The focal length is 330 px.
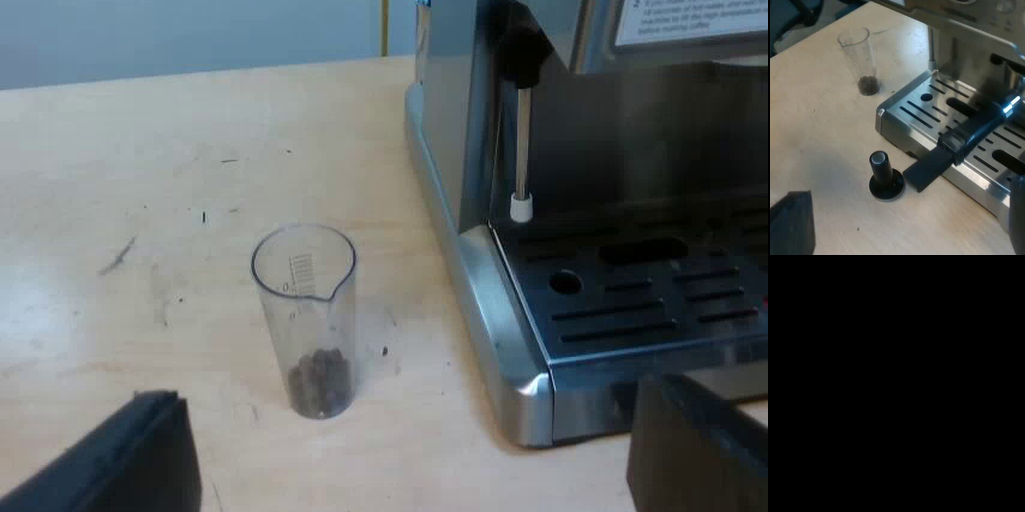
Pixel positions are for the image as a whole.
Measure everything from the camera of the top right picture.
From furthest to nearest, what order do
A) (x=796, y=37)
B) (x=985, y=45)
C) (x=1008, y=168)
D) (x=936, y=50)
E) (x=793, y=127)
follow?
(x=796, y=37) → (x=793, y=127) → (x=936, y=50) → (x=1008, y=168) → (x=985, y=45)

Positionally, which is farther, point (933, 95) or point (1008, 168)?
point (933, 95)

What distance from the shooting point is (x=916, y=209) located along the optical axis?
17.33 inches

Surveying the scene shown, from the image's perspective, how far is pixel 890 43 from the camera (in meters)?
0.71

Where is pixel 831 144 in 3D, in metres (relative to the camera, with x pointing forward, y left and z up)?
(0.545, 0.109, -0.028)

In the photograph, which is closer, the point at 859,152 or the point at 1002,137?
the point at 1002,137

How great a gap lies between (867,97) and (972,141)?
33.8cm

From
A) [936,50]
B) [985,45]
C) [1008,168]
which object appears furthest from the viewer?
[936,50]

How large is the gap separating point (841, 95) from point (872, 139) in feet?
0.44

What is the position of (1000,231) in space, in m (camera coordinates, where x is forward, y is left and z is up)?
(0.401, -0.127, -0.128)

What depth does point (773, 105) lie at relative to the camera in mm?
634

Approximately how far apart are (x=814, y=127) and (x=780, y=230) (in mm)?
507

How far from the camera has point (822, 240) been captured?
0.43m

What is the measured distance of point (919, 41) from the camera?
703mm

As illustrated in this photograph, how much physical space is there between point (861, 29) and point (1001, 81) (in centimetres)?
24.9

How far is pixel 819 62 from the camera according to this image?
70.6 cm

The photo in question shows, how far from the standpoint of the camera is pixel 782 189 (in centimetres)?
49.9

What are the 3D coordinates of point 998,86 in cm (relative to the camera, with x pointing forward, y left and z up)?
(45.7, -14.0, 5.7)

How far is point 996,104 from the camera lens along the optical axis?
0.33m

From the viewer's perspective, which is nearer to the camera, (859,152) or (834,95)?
(859,152)

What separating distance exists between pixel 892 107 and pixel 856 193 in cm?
13.7

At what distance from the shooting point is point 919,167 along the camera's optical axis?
292 mm
